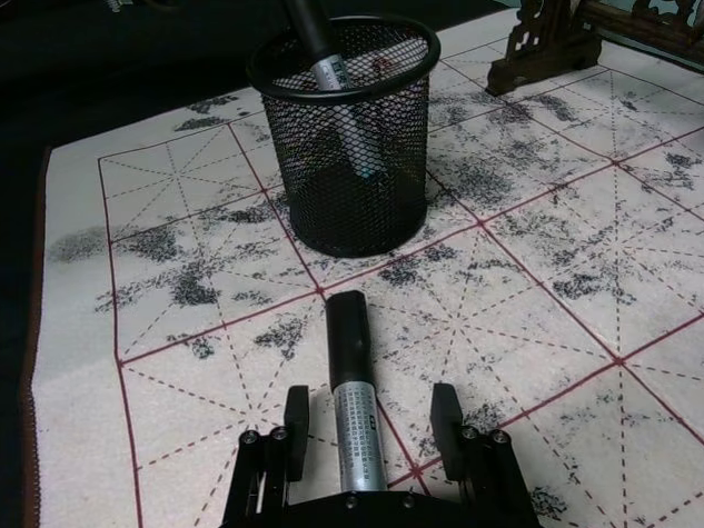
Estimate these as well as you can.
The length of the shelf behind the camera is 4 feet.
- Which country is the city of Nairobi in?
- Kenya
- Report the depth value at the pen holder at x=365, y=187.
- 21.2 centimetres
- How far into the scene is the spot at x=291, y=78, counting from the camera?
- 22.9 centimetres
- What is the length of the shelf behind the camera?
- The shelf behind the camera is 4 feet long.
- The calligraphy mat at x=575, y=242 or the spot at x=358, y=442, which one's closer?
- the spot at x=358, y=442
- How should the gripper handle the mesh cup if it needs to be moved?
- Grip it gently and keep it upright so that what's inside doesn't spill out.
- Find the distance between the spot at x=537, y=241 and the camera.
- 23.8 centimetres
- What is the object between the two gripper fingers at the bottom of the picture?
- A marker pen with a black cap
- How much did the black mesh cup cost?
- The photo can't tell me that.
